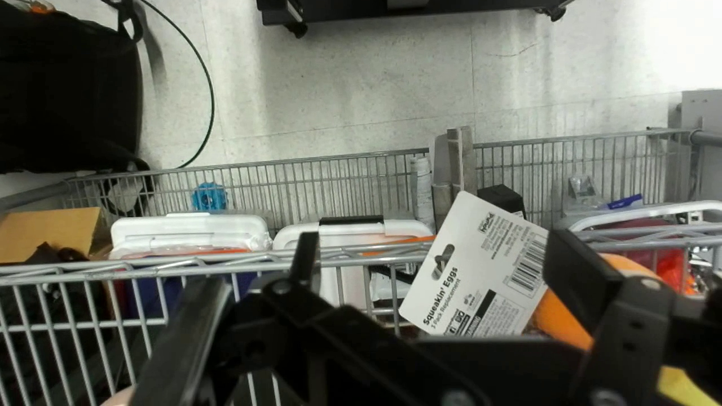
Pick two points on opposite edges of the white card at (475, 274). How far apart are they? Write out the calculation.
Actual size ≈ 7.5 cm
Opposite edges: (429, 251), (536, 306)
Apparent size = sqrt((536 - 429)^2 + (306 - 251)^2) = 120 px
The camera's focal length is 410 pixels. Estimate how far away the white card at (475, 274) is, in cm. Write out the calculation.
Distance = focal length * actual size / apparent size = 410 * 7.5 / 120 = 25.6 cm
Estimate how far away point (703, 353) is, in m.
0.112
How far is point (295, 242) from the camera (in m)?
0.721
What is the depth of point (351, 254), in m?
0.310
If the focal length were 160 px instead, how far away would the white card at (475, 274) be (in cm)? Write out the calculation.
Distance = focal length * actual size / apparent size = 160 * 7.5 / 120 = 10.0 cm
